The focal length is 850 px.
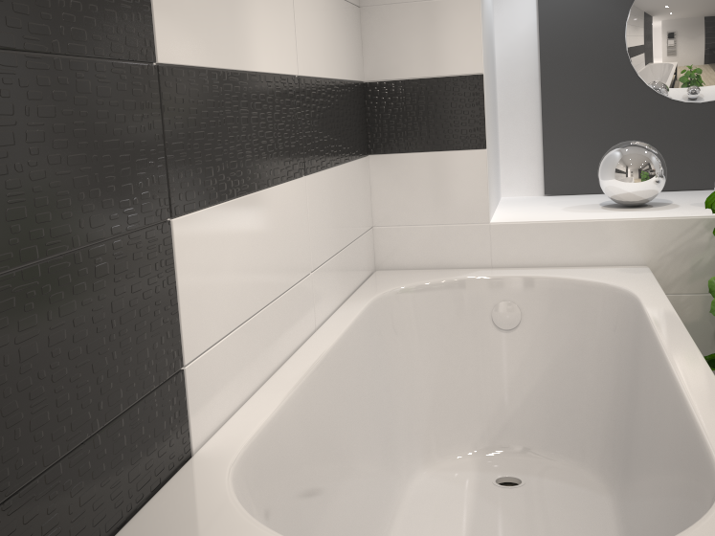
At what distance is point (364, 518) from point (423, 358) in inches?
30.8

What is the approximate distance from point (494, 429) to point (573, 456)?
29 cm

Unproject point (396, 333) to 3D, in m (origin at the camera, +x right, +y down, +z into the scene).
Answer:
(0.14, 0.23, 2.97)

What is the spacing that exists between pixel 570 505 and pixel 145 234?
1811 millimetres

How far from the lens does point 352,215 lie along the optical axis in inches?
117

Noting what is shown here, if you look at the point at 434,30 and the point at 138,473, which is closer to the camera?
the point at 138,473

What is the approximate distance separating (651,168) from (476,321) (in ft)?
3.00

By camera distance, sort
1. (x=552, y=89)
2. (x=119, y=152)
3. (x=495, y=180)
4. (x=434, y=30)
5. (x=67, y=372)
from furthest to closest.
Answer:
(x=552, y=89)
(x=495, y=180)
(x=434, y=30)
(x=119, y=152)
(x=67, y=372)

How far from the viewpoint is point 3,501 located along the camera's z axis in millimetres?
1076

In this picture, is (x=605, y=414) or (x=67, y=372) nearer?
(x=67, y=372)

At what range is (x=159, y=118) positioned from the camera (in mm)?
1497

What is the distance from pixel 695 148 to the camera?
3.77 m

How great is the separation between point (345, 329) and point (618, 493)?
3.32 feet

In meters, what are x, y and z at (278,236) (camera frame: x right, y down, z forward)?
(-0.20, -0.08, 2.15)

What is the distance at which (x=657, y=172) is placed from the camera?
3.27 metres

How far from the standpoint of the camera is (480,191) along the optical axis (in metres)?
3.19

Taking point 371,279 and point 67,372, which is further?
point 371,279

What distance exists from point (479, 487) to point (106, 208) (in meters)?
1.93

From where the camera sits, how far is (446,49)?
3115mm

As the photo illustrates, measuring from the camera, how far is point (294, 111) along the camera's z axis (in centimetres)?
230

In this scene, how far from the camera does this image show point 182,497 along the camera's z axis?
4.73 ft

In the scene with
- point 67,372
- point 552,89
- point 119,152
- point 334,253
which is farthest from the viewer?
point 552,89

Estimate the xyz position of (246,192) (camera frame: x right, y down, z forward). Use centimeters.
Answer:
(-25, -17, 193)
